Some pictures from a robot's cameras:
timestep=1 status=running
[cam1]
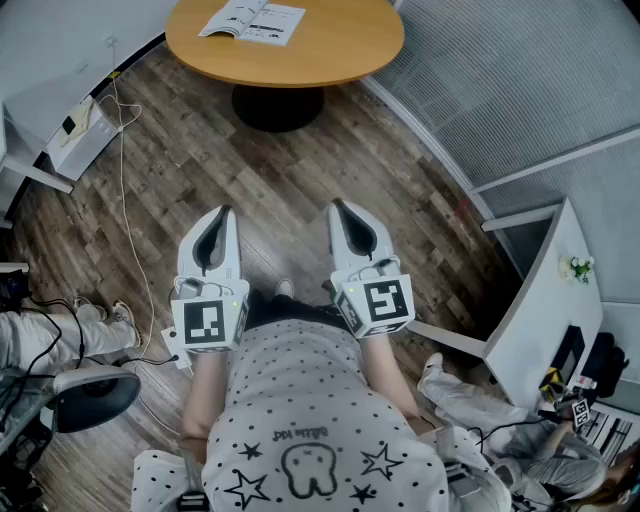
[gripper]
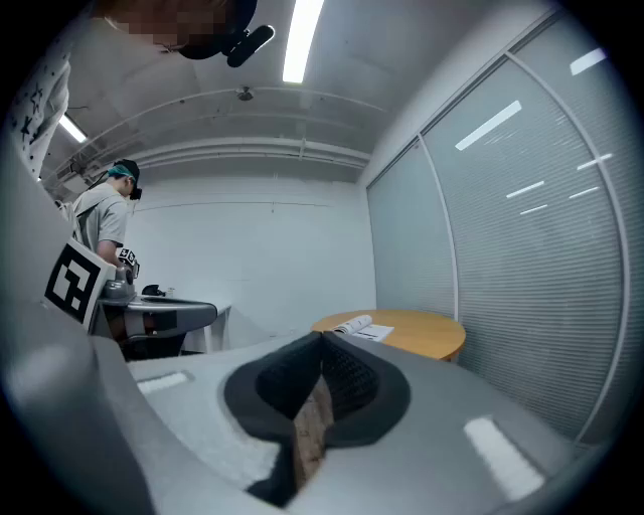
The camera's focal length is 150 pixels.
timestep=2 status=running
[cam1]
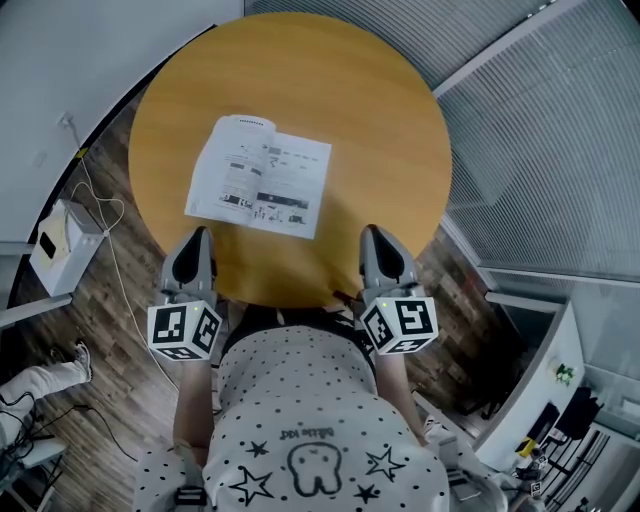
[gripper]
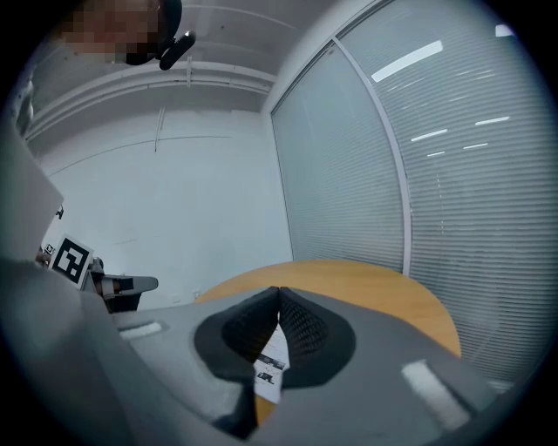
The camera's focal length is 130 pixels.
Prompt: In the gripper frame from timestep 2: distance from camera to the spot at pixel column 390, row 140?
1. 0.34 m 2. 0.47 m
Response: 2

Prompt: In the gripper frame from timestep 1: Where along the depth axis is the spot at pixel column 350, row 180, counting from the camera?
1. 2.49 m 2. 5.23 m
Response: 1

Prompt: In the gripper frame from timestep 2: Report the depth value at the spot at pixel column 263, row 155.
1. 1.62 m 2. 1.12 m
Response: 1

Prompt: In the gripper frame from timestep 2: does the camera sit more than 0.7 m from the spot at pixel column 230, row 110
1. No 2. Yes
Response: 2

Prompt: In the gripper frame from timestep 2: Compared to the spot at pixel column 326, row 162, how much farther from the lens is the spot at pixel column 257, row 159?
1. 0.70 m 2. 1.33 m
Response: 1

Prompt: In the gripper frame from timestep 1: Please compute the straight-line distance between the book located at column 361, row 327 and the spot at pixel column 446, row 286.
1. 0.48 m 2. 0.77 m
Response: 2

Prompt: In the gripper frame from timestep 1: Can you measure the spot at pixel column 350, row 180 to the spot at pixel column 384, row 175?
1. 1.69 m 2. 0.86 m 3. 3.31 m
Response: 2

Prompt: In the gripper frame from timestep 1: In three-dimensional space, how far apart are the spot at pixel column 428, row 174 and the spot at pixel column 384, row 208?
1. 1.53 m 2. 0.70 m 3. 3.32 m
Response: 2

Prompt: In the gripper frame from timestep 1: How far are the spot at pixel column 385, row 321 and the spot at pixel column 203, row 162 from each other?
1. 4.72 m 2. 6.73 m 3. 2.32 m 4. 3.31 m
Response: 4

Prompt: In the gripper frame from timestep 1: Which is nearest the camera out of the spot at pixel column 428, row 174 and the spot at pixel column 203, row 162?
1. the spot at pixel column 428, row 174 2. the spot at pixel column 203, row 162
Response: 1

